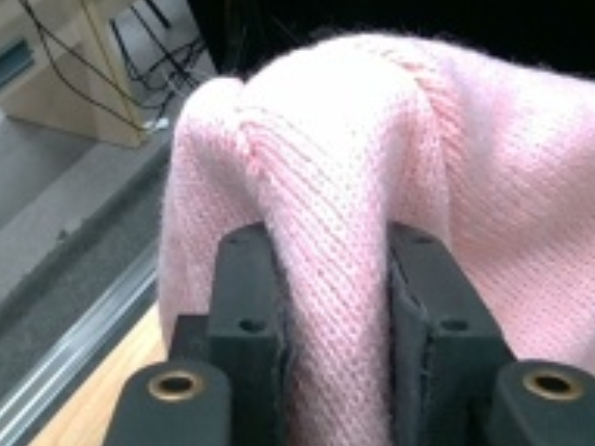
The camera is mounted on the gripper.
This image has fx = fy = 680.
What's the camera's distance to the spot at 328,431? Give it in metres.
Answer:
0.09 m.
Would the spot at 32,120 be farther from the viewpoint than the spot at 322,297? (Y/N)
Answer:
Y.
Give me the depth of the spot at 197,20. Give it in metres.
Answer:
1.47 m.
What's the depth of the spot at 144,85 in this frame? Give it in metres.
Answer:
1.92 m.
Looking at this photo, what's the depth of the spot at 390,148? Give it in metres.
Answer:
0.10 m.
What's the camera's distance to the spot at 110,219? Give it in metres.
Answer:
1.51 m.
